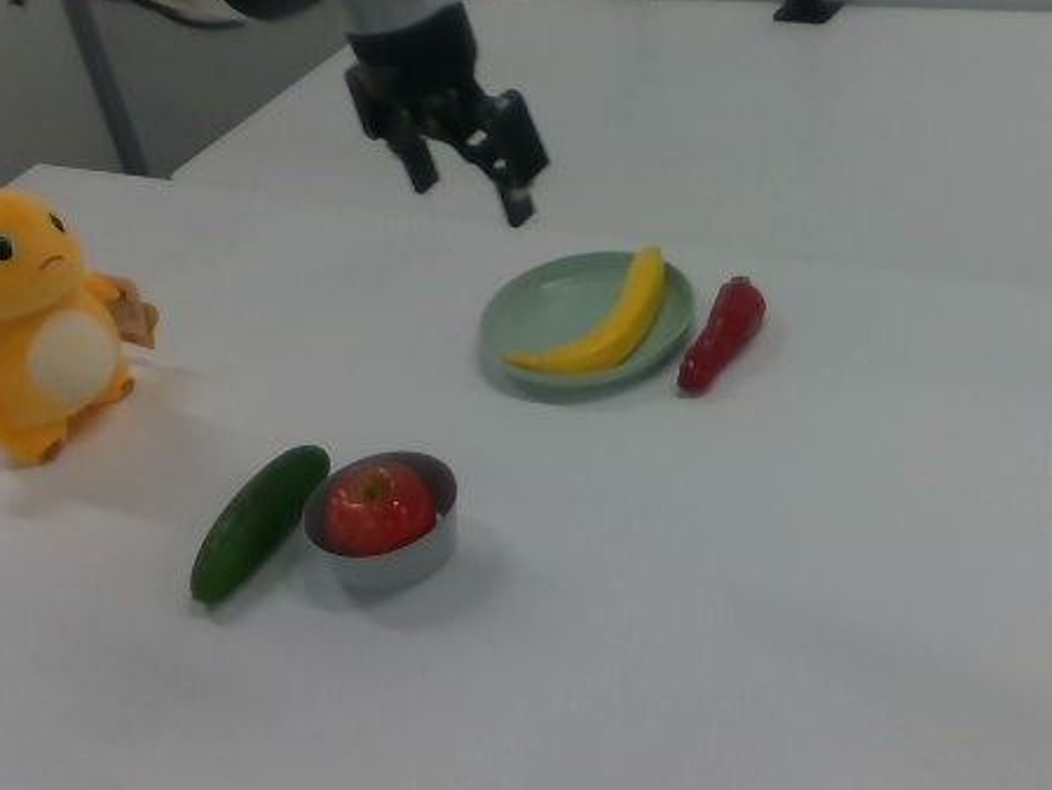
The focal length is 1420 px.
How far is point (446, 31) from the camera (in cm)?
86.3
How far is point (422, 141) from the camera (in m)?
0.991
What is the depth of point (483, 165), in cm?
92.2
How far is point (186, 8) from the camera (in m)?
0.761
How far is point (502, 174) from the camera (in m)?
0.919
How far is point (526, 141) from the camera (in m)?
0.899
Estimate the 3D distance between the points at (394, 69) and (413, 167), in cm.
13.4
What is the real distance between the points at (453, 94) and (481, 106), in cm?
1.9
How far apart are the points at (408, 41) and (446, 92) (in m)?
0.051
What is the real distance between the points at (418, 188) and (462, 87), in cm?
13.2
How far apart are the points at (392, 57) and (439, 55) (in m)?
0.028
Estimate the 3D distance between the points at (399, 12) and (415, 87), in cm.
5.7
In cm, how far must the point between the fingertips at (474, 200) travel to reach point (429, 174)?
4.3
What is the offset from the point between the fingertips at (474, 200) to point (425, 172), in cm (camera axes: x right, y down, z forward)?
-3.6, -2.1, 1.5
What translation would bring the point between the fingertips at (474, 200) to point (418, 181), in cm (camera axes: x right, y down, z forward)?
-4.1, -1.4, 1.2
